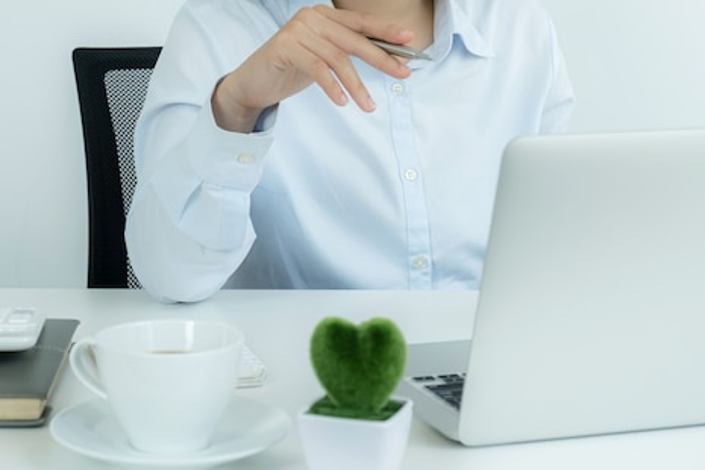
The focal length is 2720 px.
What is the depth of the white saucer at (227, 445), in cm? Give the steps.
Opposite edges: (51, 436), (290, 427)
Real size ≈ 15.4 cm
Size in the image = √((290 − 51)² + (436 − 427)²) = 239 px
Distance = focal length × real size ÷ size in the image = 2720 × 15.4 ÷ 239 = 175.3 cm
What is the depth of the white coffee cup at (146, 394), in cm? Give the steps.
Opposite edges: (70, 365), (239, 365)
Real size ≈ 10.6 cm
Size in the image = 239 − 70 = 169 px
Distance = focal length × real size ÷ size in the image = 2720 × 10.6 ÷ 169 = 170.6 cm
